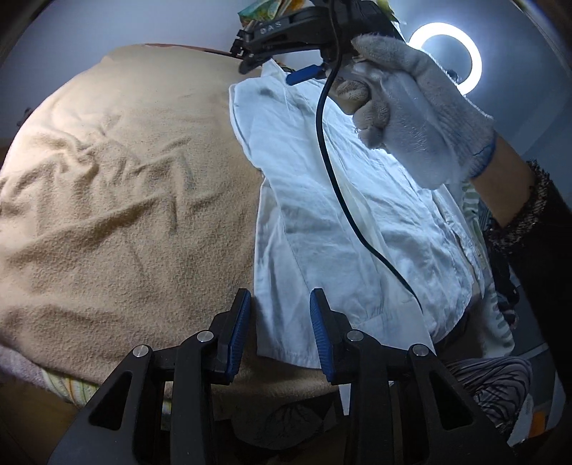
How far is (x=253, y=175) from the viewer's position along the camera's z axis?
17.9cm

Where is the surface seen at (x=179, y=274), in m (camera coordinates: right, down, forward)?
(-0.057, 0.021, 0.112)

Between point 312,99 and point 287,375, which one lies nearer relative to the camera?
point 287,375

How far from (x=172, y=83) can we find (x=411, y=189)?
0.419 metres

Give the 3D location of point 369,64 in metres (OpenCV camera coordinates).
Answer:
(0.063, -0.126, 0.114)

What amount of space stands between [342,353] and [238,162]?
0.537 ft

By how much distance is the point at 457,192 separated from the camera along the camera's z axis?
732 millimetres

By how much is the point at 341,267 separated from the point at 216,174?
4.70 inches

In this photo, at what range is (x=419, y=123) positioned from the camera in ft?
0.370

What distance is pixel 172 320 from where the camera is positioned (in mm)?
98

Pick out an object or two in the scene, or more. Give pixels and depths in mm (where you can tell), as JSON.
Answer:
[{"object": "tan blanket", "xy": [125, 200], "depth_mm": 115}, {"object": "white shirt", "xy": [343, 229], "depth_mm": 180}, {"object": "lit ring light", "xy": [447, 57]}]

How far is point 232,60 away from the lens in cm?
33.8

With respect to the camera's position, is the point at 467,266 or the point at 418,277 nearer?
the point at 418,277

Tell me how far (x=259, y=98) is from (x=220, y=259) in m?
0.222

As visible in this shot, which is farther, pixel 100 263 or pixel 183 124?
pixel 183 124

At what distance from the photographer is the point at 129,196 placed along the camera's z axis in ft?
0.386

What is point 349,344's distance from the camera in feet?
0.236

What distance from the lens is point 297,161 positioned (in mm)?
205
